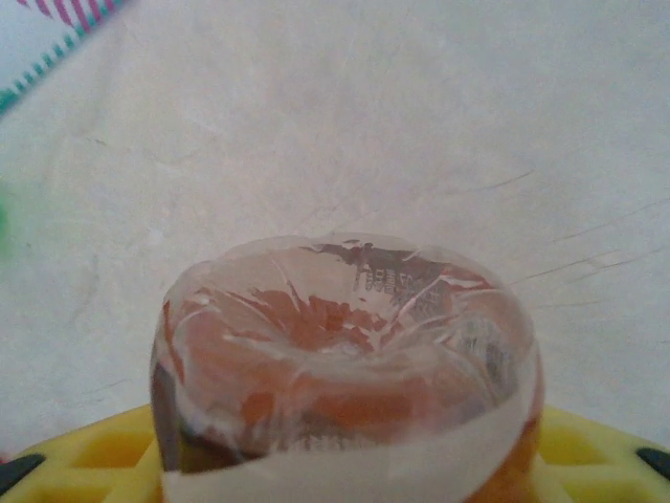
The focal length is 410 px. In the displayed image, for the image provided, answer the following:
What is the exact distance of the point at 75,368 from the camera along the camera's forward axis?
269 millimetres

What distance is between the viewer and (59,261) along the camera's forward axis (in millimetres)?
268

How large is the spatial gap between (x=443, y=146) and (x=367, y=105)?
0.117 ft

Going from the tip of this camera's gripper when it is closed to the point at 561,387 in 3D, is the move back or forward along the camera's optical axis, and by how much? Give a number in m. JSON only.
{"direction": "forward", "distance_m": 0.052}

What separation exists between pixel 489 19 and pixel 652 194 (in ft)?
0.264

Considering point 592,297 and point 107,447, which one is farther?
point 592,297

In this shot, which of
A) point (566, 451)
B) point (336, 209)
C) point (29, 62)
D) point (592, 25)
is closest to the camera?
point (566, 451)

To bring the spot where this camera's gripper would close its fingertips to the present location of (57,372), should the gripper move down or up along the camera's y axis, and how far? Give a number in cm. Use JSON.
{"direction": "down", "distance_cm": 4.7}

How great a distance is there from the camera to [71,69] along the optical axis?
247 millimetres

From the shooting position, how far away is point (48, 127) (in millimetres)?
261

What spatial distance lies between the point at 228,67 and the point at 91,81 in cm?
10.2

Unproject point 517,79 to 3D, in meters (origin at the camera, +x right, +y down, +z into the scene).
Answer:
(0.065, -0.061, 0.142)

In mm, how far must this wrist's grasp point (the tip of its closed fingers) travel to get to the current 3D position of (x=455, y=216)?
92

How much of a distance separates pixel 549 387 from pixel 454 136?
97mm

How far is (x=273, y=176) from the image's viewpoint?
0.189 m

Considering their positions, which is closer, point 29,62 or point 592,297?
point 592,297

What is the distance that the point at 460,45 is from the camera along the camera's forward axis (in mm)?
150

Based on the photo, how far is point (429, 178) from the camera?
159 millimetres

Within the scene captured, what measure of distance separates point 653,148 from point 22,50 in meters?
0.342

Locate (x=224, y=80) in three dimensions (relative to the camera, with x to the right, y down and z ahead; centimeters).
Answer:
(-5.1, -8.3, 19.7)

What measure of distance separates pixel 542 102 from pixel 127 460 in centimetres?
15.4

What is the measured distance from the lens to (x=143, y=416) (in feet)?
0.246

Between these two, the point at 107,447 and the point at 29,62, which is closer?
the point at 107,447

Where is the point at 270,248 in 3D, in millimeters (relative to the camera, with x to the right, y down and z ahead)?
(-28, -2, 194)

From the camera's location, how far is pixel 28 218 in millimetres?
279

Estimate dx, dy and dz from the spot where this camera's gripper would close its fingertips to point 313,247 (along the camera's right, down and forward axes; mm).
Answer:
(-9, -37, 90)

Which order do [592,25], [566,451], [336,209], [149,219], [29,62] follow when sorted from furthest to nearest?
[29,62] > [149,219] > [336,209] > [592,25] > [566,451]
